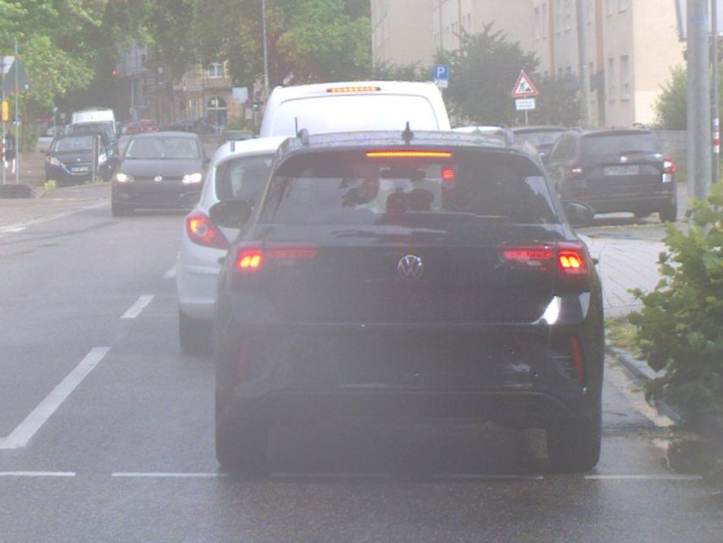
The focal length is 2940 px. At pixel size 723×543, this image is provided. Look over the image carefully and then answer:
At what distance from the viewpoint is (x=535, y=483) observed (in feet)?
42.6

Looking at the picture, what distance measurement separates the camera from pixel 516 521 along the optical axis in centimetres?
1272

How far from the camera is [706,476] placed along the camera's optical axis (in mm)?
15360

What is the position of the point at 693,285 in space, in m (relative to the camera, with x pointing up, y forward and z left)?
(-0.06, 12.87, -1.45)

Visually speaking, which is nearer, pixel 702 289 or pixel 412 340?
pixel 412 340

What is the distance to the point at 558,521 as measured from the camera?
488 inches

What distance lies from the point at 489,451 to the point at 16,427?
362cm

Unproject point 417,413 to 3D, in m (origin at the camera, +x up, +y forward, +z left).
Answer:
(-0.62, 12.86, -0.25)

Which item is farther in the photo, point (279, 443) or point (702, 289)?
point (702, 289)

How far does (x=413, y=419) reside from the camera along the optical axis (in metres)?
12.9

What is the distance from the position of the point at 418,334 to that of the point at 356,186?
0.71m

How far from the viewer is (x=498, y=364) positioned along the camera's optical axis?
12470mm

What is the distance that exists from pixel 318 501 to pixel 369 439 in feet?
1.18

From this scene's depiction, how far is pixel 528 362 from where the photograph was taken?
12.8 metres

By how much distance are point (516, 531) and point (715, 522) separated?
0.85m

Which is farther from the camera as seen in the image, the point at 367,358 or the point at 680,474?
the point at 680,474

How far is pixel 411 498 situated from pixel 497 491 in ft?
1.23

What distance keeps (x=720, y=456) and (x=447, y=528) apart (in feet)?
10.0

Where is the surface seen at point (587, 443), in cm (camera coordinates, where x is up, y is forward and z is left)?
(-73, 1274, -98)

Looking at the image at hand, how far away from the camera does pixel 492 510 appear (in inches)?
503

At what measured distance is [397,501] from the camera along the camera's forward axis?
12733mm
